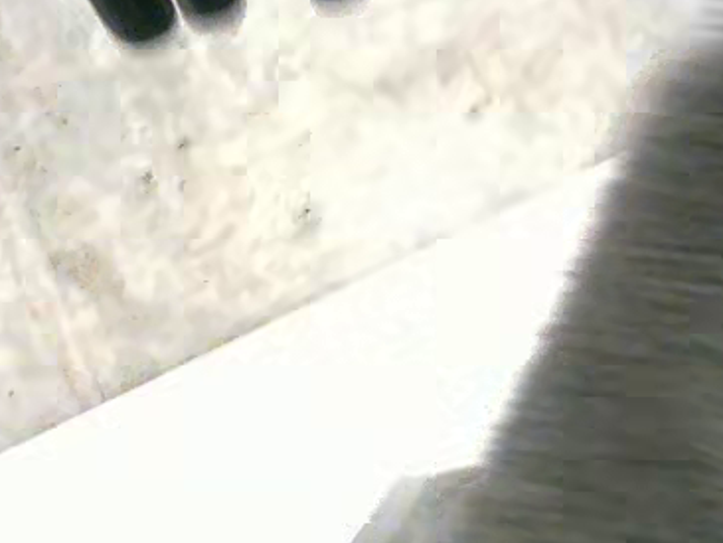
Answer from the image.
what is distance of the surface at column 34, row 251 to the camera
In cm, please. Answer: Approximately 59.1 centimetres.
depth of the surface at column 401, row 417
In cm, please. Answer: The depth is 43.0 centimetres.
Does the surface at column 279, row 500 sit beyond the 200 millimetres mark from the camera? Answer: Yes
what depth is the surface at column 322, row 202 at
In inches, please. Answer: It's roughly 27.0 inches from the lens.
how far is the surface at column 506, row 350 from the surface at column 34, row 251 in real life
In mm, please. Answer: approx 355 millimetres
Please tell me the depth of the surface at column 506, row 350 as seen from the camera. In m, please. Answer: It's about 0.463 metres away.
